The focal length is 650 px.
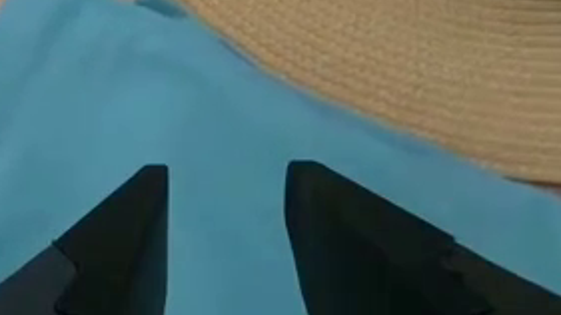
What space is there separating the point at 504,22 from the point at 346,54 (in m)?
0.059

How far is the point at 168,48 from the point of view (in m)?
0.225

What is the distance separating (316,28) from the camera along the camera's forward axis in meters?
0.246

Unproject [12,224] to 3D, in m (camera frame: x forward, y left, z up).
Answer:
(0.200, 0.086, -0.022)

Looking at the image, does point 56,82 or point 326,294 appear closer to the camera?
point 326,294

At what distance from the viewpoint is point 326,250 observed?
92 millimetres

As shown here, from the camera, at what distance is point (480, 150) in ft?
0.761

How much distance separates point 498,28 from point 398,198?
0.282 ft

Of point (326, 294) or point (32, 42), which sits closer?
point (326, 294)

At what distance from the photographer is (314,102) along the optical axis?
0.224 metres

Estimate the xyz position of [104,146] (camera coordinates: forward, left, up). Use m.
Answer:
(0.216, 0.060, 0.004)

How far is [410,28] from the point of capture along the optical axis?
24.7 centimetres

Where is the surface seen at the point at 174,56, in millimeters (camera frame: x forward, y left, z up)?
(224, 38, 36)

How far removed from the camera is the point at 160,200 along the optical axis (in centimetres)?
9.0

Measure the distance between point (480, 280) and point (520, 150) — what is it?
17.1 centimetres

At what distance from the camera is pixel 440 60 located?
24.3 centimetres

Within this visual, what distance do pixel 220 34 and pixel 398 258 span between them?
0.182m

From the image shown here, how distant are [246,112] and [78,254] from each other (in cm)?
14.4

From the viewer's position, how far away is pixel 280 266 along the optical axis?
7.88 inches

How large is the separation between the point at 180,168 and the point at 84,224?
0.133 metres
